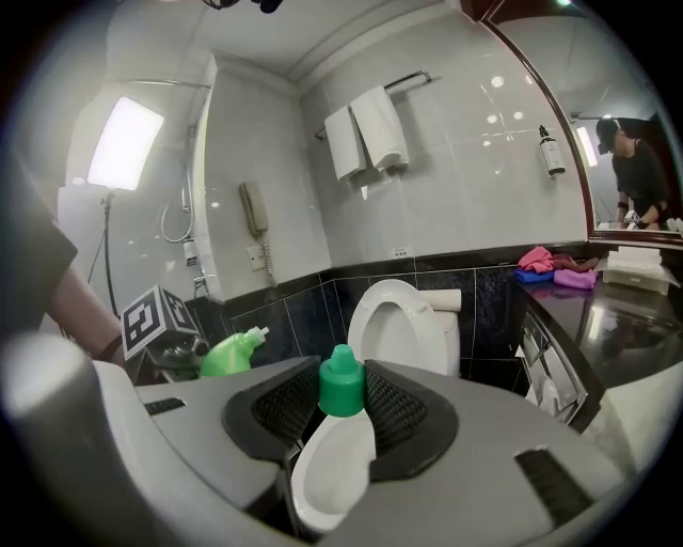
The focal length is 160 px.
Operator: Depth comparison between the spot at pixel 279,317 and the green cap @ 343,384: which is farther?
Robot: spot at pixel 279,317
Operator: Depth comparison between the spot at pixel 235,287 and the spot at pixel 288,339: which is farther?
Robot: spot at pixel 288,339
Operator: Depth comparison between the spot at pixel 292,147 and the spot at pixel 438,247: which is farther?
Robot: spot at pixel 292,147
